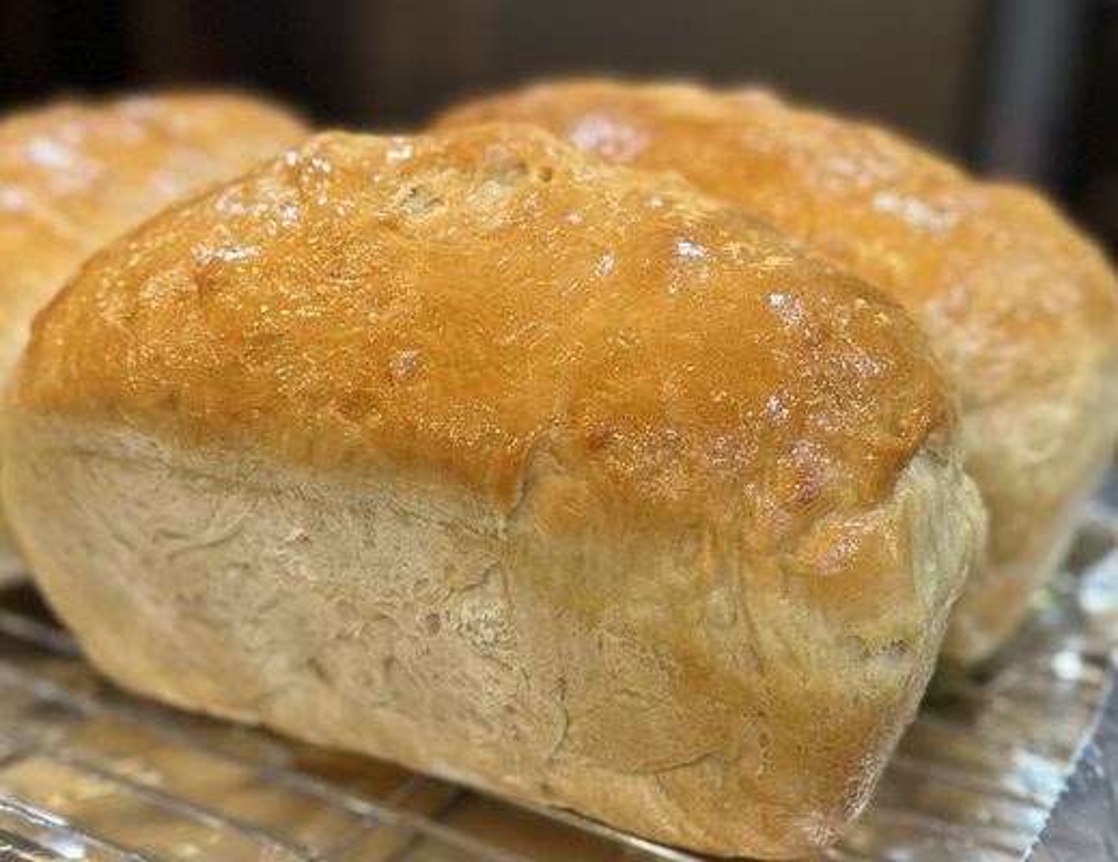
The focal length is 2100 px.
Operator: how long the golden brown crust seen at (498, 335) is?
1) 139 mm
2) 200 mm
Robot: 2
Operator: So how far away from us is the golden brown crust seen at (498, 335) in this picture?
1) 2144 mm
2) 1004 mm
3) 470 mm
4) 220 mm
Robot: 3
